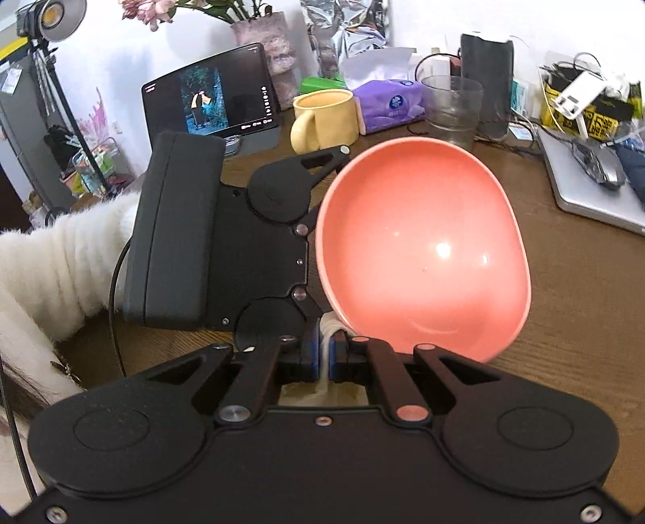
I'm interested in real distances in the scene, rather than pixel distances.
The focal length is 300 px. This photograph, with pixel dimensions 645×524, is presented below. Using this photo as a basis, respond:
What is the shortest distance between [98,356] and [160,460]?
0.327 meters

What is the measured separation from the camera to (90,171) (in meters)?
1.485

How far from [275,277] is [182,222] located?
0.077 meters

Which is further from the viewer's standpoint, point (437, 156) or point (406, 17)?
point (406, 17)

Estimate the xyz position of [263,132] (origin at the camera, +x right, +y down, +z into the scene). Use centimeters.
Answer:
(-12.3, -25.6, 56.3)

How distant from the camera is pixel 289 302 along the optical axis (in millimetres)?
174

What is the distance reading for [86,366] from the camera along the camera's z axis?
25.0cm

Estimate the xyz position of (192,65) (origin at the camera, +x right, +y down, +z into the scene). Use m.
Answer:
(-0.285, -0.416, 0.505)

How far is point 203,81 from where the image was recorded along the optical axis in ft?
1.714

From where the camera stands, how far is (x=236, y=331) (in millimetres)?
161

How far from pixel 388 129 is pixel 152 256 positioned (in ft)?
1.552

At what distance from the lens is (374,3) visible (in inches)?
17.69

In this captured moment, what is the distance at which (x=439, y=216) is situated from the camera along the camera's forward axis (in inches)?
7.49

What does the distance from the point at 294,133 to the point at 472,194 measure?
0.293 meters

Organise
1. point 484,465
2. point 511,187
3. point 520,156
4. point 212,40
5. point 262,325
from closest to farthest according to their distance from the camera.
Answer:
point 484,465 < point 262,325 < point 511,187 < point 520,156 < point 212,40

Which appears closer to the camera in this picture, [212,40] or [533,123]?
[533,123]

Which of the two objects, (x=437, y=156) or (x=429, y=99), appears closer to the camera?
(x=437, y=156)

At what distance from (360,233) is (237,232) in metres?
0.073

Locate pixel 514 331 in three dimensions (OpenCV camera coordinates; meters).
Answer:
(0.108, 0.041, 0.143)

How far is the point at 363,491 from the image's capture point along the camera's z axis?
37 mm

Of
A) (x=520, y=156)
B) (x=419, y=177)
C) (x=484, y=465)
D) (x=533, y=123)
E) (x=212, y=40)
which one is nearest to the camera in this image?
(x=484, y=465)

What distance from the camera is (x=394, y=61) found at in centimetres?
43.5

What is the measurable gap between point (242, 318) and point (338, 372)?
0.083m
